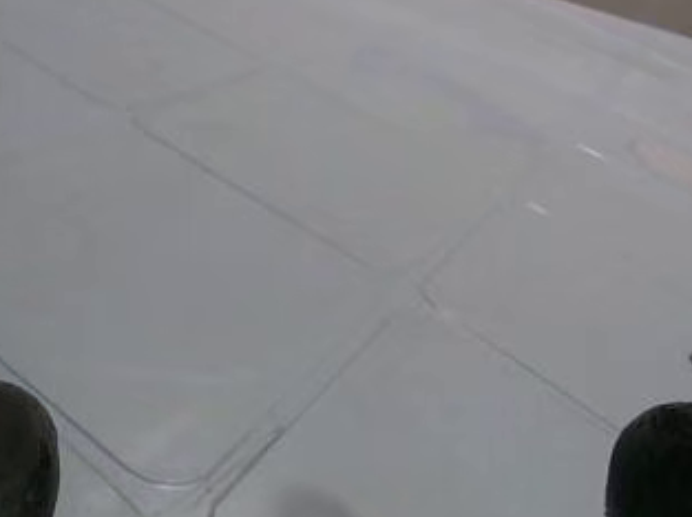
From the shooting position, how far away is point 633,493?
0.328 feet

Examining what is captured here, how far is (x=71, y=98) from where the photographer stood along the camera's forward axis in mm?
276

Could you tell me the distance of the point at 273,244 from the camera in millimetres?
233

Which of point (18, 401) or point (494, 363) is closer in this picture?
point (18, 401)

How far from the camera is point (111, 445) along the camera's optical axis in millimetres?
148

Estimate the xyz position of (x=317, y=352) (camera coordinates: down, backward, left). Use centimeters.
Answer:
(2.0, -19.4, 0.6)

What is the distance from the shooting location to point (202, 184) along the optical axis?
0.25m

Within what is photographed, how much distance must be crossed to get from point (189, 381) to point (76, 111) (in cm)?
12.9

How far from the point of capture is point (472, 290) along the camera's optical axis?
247 mm

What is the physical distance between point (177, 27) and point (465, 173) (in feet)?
0.46

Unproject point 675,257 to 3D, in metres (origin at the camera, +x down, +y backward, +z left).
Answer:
(0.000, -0.328, -0.116)

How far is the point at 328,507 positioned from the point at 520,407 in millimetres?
65

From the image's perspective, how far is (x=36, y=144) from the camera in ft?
0.79

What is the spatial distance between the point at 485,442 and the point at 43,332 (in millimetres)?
92

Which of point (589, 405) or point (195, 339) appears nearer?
point (195, 339)

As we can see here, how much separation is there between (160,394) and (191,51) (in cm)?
22.2

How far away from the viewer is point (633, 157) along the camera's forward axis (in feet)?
1.43

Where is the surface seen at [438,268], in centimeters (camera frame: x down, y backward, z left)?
(0.3, -25.3, -2.6)

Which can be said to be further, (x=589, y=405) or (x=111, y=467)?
(x=589, y=405)

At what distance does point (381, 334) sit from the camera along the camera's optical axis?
21.0 cm

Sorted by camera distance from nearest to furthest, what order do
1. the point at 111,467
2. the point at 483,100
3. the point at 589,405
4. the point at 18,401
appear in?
the point at 18,401 → the point at 111,467 → the point at 589,405 → the point at 483,100

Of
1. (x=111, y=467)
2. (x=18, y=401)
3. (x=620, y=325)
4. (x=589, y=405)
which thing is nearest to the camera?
(x=18, y=401)

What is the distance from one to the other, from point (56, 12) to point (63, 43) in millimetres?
36
